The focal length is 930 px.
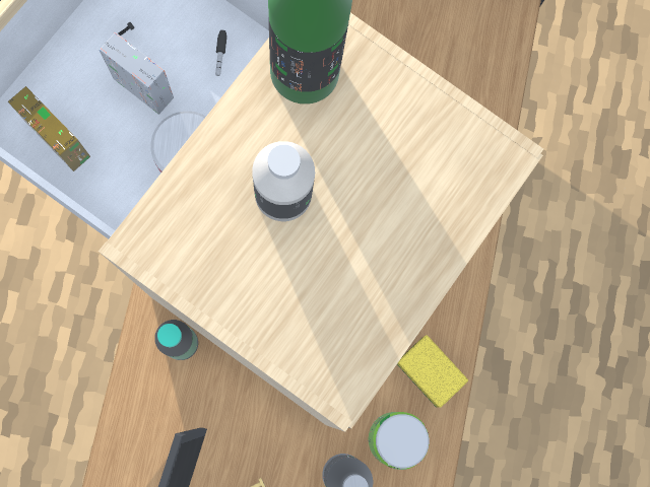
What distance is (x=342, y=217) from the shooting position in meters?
1.00

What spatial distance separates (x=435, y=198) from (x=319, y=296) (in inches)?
6.50

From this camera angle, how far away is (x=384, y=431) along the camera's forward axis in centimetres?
126.8

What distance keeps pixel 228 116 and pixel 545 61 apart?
138.6cm

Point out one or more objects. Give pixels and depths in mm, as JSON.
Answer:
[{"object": "bottle", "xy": [176, 340], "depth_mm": 1217}, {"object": "box", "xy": [137, 73], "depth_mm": 1048}, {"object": "plug", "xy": [220, 50], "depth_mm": 1146}]

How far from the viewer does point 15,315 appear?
2045 millimetres

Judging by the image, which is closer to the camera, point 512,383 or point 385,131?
point 385,131

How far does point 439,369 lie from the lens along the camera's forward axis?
135.0cm

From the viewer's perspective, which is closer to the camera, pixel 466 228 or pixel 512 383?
pixel 466 228

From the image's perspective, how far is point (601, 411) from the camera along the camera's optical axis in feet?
6.79

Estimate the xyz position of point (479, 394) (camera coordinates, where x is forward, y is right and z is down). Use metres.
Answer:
(2.063, 0.344, 0.335)

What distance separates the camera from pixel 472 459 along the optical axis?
80.20 inches

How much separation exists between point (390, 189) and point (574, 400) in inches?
48.85

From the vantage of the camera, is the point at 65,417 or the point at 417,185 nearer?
the point at 417,185

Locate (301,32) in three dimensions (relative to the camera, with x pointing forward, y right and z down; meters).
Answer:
(0.831, -0.021, -0.188)

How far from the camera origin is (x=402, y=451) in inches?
49.79

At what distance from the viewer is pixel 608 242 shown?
213.8 cm

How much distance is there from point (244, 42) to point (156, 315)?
440 millimetres
